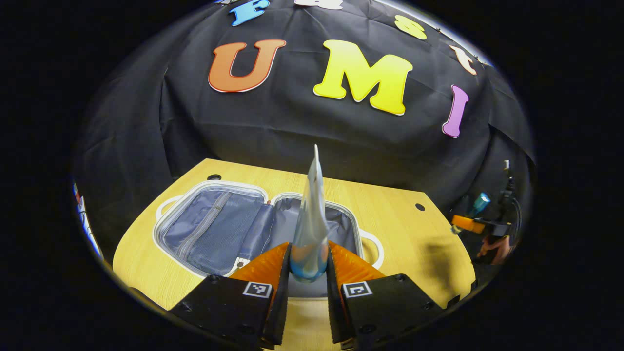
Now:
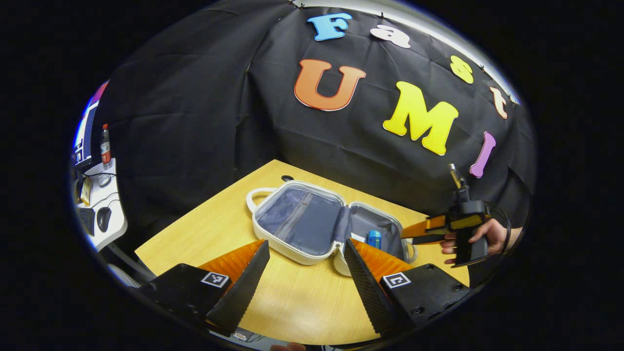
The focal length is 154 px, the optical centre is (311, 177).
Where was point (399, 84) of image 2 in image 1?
[326, 42]
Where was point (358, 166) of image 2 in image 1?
[294, 147]
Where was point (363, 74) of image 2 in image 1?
[283, 42]
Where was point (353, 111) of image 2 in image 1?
[275, 84]
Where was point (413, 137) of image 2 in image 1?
[357, 98]
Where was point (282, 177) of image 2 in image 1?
[209, 177]
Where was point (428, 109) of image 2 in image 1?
[370, 64]
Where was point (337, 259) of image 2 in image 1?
hidden
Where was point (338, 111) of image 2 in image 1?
[257, 88]
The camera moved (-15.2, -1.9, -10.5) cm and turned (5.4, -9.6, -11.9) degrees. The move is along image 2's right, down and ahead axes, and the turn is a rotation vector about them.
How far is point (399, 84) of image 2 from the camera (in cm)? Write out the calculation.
In image 1: (326, 42)
Lens distortion: too large to triangulate
Depth by eye: about 44.6 cm
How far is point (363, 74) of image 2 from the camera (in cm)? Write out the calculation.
In image 1: (283, 42)
Lens distortion: too large to triangulate
Depth by eye: about 47.3 cm
